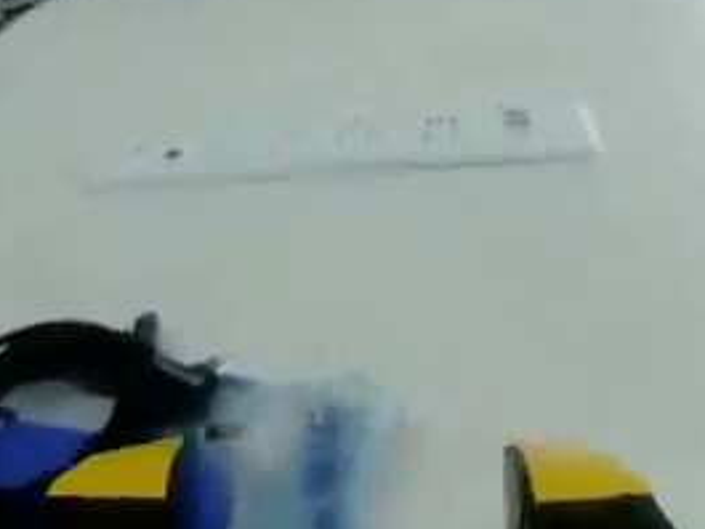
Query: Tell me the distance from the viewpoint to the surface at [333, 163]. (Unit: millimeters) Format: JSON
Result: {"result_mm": 282}
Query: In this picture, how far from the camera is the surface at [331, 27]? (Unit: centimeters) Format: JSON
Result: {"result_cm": 42.2}
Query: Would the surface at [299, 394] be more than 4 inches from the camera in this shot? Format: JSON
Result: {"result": true}
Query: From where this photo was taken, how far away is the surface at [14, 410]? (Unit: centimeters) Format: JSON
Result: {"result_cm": 18.5}
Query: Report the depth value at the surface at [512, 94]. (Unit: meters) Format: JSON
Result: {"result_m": 0.303}
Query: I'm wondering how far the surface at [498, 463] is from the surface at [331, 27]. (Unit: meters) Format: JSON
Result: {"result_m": 0.368}
